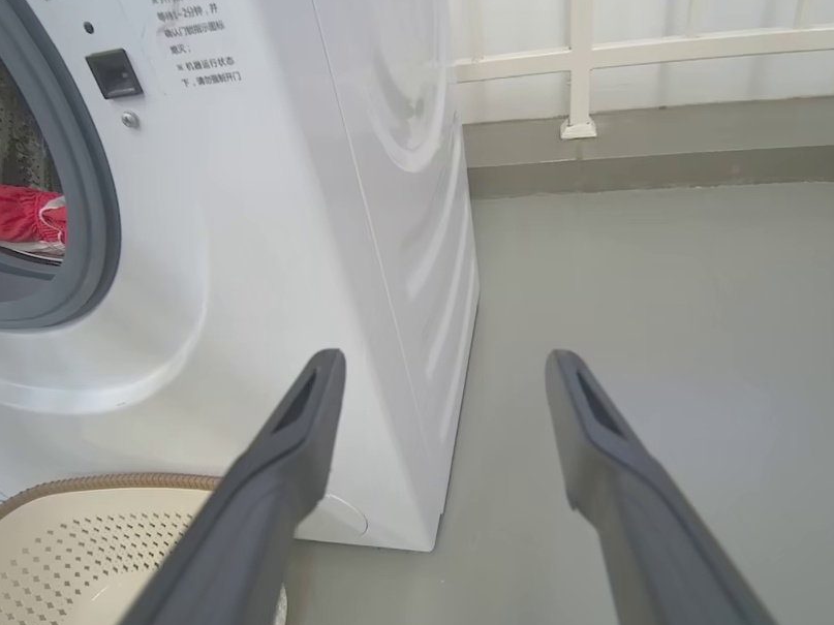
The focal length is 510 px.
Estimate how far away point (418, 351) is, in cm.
39.0
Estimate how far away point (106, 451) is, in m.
0.42
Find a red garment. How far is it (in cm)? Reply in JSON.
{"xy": [8, 214], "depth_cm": 39.4}
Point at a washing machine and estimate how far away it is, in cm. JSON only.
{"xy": [164, 67], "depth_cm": 20.7}
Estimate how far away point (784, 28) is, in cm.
82.6
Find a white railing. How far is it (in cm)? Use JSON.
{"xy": [743, 41], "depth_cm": 82.3}
